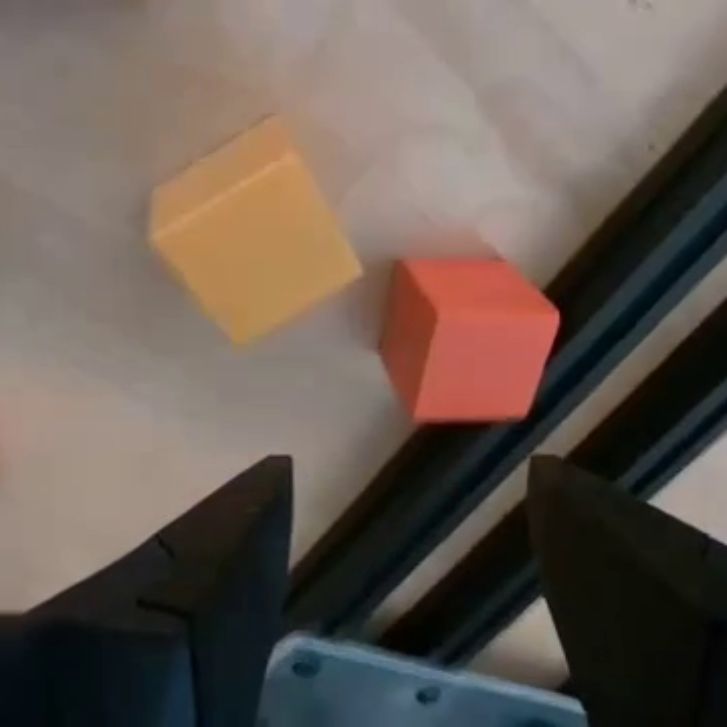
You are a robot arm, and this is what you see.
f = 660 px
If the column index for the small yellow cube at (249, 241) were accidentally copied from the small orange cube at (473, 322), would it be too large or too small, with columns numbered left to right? too large
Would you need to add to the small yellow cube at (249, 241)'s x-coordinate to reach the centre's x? yes
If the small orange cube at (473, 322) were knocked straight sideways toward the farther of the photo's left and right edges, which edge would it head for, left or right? left
